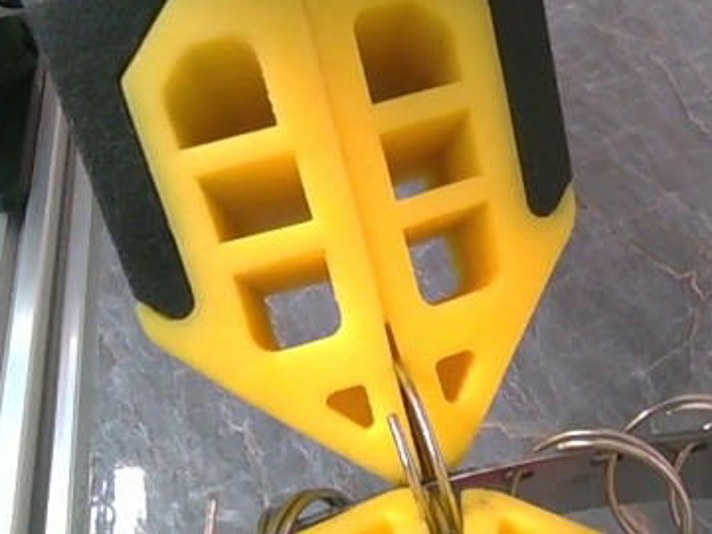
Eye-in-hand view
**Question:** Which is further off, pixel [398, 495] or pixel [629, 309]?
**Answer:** pixel [629, 309]

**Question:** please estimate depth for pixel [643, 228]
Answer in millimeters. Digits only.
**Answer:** 326

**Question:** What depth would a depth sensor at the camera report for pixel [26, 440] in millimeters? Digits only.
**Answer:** 299

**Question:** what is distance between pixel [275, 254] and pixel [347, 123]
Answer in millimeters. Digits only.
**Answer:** 17

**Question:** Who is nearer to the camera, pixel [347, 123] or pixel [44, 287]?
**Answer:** pixel [347, 123]

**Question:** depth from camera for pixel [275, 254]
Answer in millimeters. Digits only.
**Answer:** 88

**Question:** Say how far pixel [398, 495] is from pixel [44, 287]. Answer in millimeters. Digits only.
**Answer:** 286

